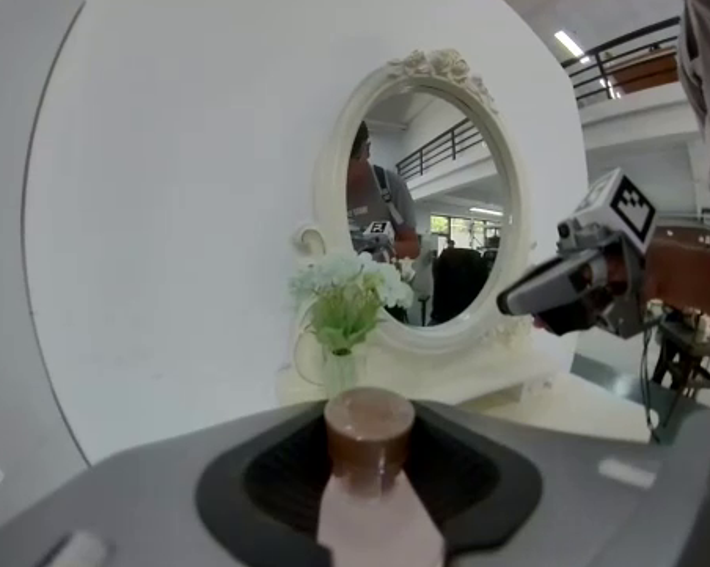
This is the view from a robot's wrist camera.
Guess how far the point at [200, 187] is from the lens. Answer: 335 mm
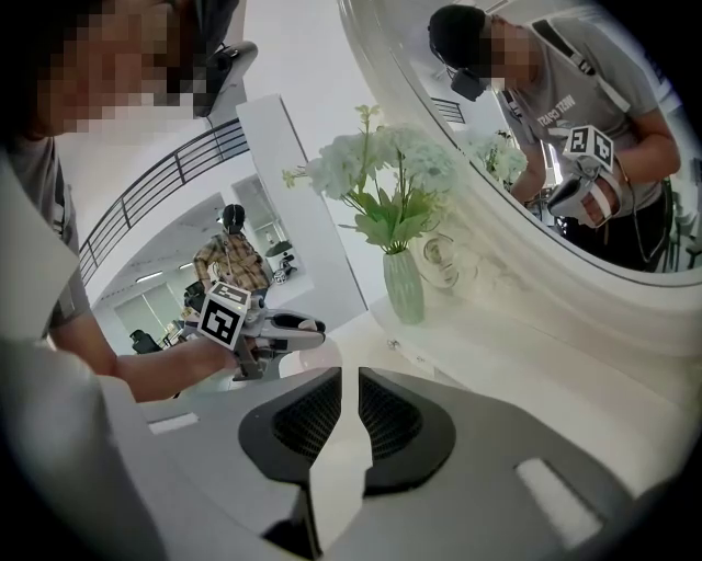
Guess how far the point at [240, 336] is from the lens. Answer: 201 mm
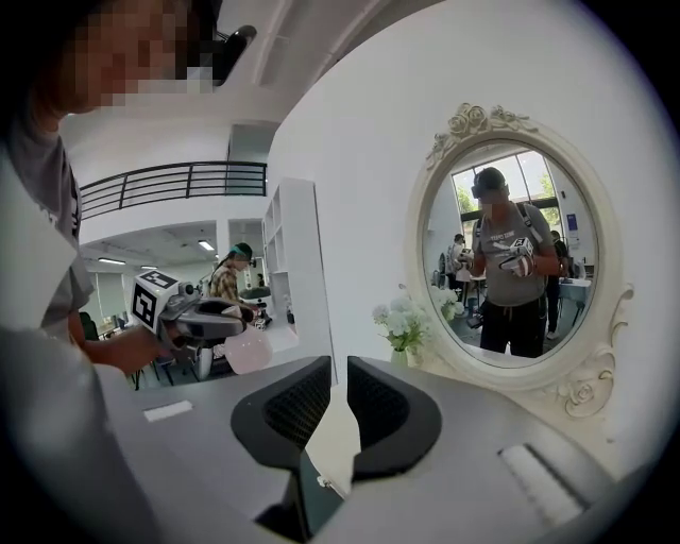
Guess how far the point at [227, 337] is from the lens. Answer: 205 mm
